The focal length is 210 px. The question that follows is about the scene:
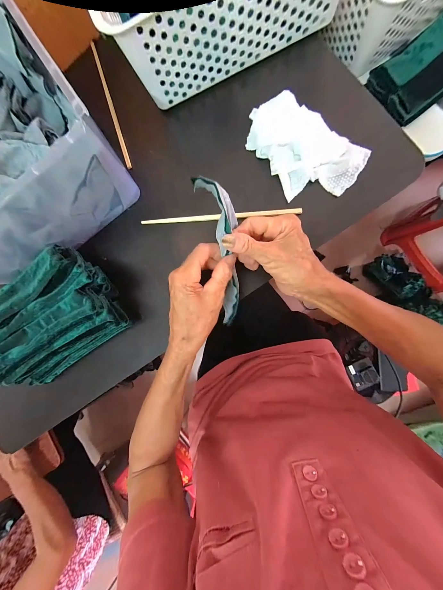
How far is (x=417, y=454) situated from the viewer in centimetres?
21.2

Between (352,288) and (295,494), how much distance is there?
0.202m

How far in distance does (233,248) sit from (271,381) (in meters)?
0.273

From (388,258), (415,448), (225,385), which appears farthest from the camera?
(388,258)

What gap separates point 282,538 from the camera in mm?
158

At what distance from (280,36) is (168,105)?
0.565 ft

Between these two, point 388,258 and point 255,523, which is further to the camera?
point 388,258

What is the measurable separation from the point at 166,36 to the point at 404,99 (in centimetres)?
36.8

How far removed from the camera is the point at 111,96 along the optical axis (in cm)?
34.1

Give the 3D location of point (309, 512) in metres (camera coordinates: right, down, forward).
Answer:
(0.071, 0.176, 0.168)

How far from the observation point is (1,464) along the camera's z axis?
0.552 meters

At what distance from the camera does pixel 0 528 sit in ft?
3.486

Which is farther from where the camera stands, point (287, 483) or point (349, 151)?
point (349, 151)

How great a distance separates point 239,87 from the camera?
0.314 metres

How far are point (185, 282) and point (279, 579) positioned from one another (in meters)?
0.232

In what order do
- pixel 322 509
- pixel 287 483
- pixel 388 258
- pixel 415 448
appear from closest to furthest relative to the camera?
pixel 322 509, pixel 287 483, pixel 415 448, pixel 388 258

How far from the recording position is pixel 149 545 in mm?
194

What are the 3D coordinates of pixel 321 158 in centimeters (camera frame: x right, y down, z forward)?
(13.2, -18.0, 27.5)

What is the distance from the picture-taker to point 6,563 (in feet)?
1.961

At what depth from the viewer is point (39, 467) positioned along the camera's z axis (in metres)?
0.576

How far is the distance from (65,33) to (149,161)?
0.223 meters

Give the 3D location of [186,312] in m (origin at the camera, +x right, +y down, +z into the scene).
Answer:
(-0.037, 0.018, 0.219)

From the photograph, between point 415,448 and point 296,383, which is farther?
point 296,383
